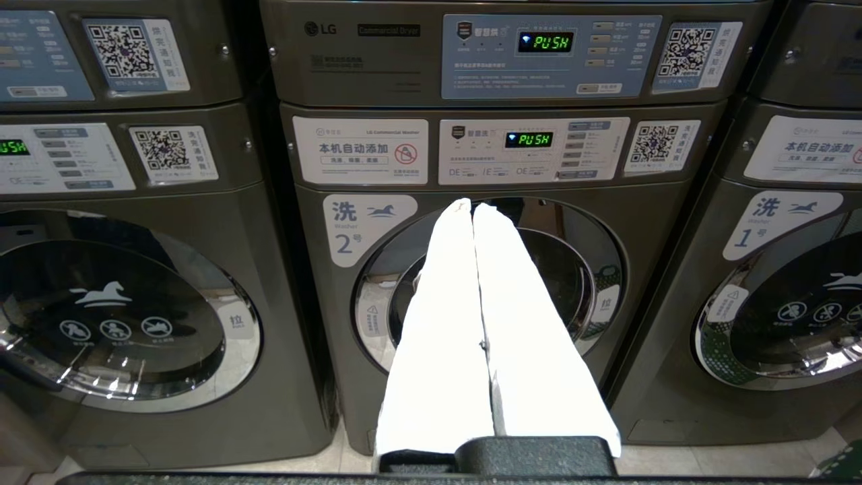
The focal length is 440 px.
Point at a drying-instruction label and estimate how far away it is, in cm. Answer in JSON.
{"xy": [357, 152], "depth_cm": 64.2}
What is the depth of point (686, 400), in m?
1.096
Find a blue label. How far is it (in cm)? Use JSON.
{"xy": [516, 56], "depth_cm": 56.5}
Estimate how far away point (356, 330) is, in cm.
88.7
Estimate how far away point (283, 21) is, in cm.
52.9
